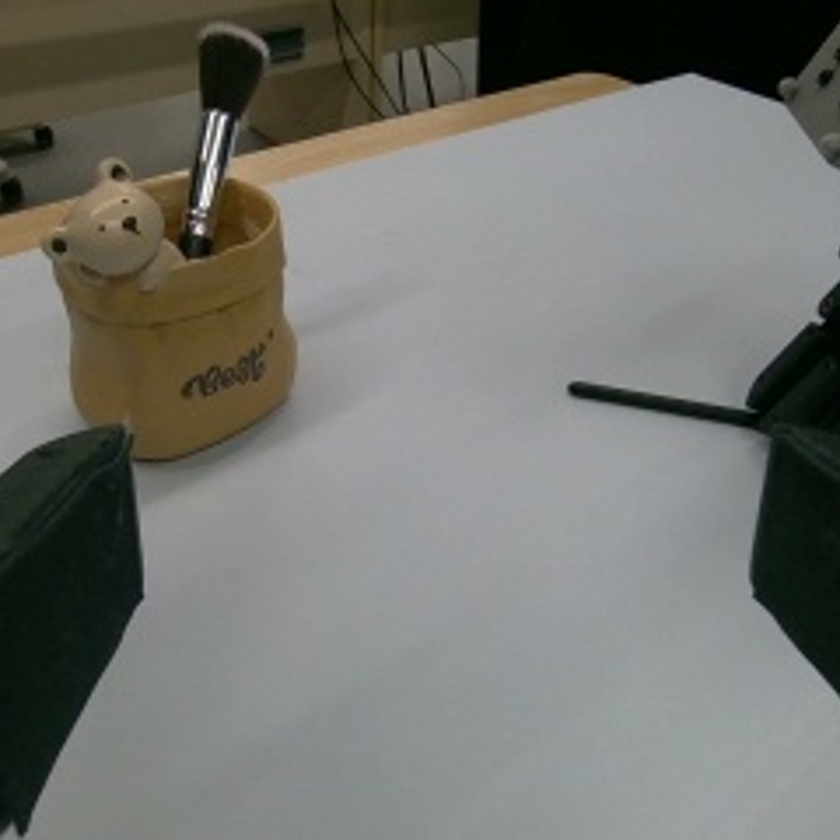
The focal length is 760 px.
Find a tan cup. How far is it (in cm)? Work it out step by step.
Pixel: (183, 344)
Edge pixels: (71, 383), (283, 283)
Span in the image = √((283 - 71)² + (383 - 283)²) = 234 px
Real span ≈ 8.4 cm
Distance from the camera = focal length × real span / span in the image = 760 × 8.4 / 234 = 27.3 cm
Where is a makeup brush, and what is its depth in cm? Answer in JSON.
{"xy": [229, 47], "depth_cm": 27.1}
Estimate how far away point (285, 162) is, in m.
0.54
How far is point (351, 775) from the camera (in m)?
0.19
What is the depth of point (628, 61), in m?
1.35
